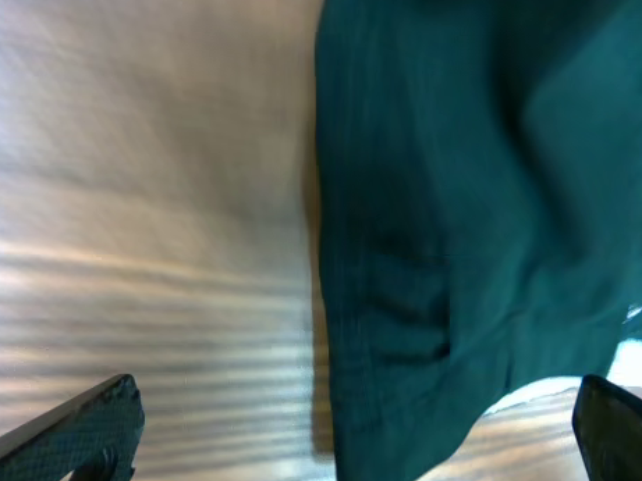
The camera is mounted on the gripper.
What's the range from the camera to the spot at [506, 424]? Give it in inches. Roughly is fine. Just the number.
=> 10
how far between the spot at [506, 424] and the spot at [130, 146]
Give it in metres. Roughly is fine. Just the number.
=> 0.25
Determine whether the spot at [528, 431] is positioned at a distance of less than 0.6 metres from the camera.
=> Yes.
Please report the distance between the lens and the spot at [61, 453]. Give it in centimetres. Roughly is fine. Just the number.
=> 8
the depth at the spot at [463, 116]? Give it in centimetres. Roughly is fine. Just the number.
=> 17
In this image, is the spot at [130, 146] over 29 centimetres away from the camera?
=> No.
